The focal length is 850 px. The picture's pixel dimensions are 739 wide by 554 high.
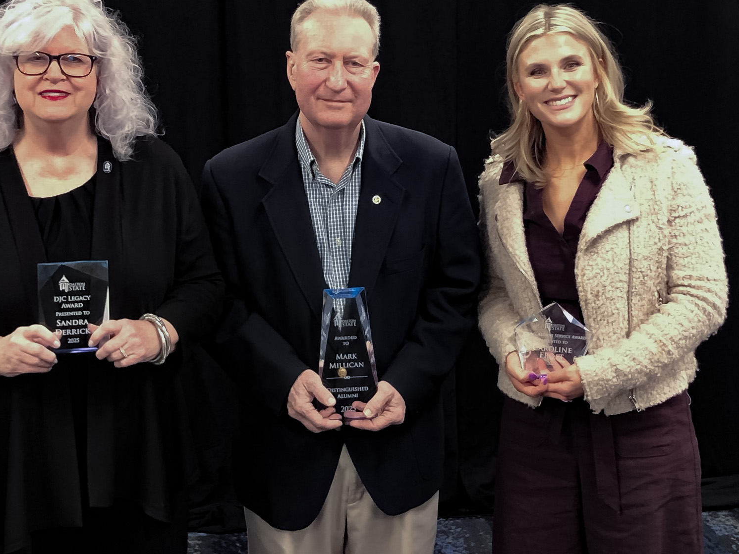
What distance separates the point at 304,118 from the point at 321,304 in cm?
46

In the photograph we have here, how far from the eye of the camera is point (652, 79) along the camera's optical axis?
3733 millimetres

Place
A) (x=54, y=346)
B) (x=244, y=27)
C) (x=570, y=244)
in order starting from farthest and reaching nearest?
(x=244, y=27), (x=570, y=244), (x=54, y=346)

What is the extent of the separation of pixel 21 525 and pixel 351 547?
31.6 inches

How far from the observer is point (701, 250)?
2.00 meters

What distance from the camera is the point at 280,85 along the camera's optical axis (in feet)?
11.3

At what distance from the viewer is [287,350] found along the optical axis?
2.01 meters

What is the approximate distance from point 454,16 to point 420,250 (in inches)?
69.4

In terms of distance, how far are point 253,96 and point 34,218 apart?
5.80 ft

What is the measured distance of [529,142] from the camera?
7.15 feet

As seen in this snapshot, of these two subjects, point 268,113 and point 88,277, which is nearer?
point 88,277

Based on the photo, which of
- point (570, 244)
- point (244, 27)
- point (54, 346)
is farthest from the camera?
point (244, 27)

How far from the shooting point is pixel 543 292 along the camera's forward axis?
2070 mm

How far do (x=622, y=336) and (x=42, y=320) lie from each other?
51.0 inches

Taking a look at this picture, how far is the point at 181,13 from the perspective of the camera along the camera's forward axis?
132 inches

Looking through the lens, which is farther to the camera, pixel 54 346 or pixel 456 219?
pixel 456 219

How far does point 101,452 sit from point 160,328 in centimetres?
29

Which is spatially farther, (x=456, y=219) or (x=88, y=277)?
(x=456, y=219)

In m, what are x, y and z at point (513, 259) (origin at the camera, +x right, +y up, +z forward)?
(0.34, 0.04, 2.07)

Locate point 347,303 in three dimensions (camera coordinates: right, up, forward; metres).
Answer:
(-0.05, -0.06, 1.88)

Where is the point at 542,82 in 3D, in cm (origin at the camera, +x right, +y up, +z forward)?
(41, 46, 204)

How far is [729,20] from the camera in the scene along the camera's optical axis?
3740 mm

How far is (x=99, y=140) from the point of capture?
1929 mm
